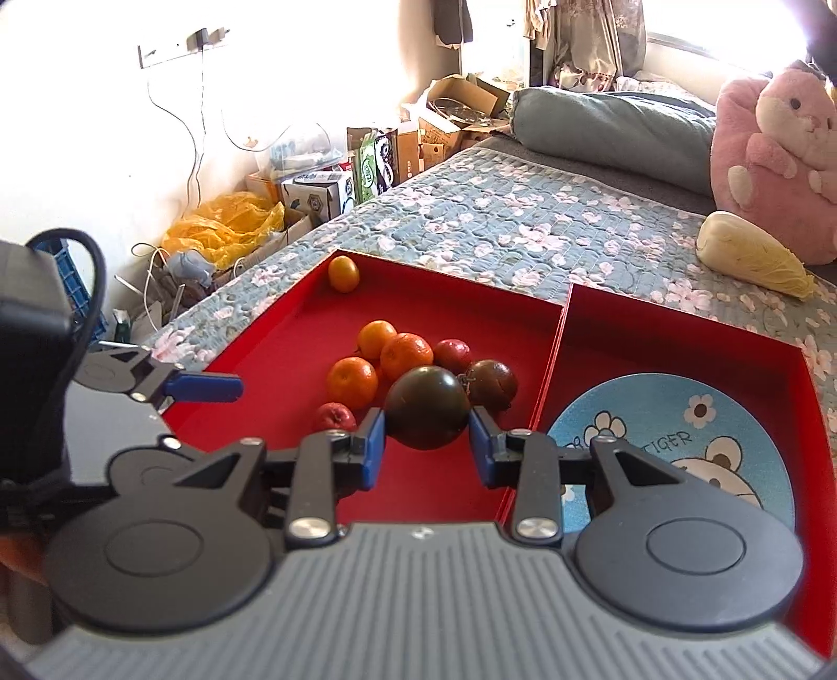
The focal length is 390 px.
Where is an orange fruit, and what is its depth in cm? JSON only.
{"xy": [353, 378], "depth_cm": 26.9}
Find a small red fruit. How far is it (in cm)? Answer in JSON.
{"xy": [451, 355], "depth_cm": 29.3}
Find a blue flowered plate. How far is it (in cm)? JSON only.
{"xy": [678, 419], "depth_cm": 24.5}
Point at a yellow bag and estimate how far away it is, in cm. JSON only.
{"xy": [230, 225], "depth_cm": 110.1}
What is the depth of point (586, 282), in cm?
40.0
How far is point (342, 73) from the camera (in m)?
1.41
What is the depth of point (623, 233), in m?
0.48
